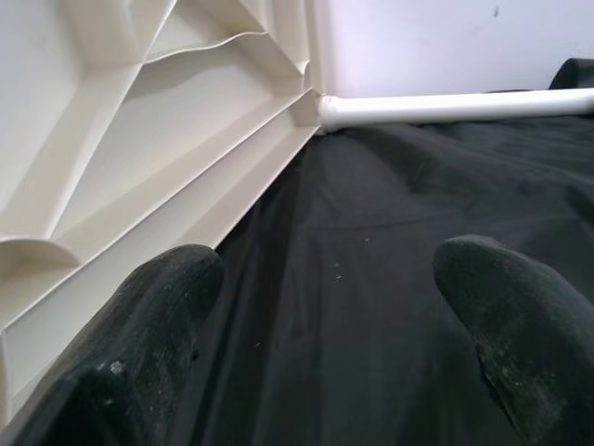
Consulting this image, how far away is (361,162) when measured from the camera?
0.404 metres

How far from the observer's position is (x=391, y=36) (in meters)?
0.518

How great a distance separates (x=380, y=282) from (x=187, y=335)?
0.153 metres

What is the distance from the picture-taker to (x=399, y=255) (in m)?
0.235

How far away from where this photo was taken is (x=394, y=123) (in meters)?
0.425

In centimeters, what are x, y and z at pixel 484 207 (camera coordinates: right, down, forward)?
(14.0, -0.8, 27.5)

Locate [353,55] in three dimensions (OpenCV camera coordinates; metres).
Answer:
(0.082, -0.230, 0.528)

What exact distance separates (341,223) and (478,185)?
0.122 meters

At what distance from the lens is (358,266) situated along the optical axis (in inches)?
9.11

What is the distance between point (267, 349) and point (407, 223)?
144 mm

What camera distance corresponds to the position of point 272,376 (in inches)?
6.45

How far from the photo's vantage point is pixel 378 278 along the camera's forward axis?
0.712ft

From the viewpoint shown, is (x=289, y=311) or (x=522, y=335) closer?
(x=522, y=335)

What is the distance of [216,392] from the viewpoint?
6.31 inches

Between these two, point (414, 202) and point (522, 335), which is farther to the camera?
point (414, 202)

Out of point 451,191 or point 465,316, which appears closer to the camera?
point 465,316

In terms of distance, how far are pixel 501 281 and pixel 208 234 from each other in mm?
216

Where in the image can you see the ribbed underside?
(140,138)
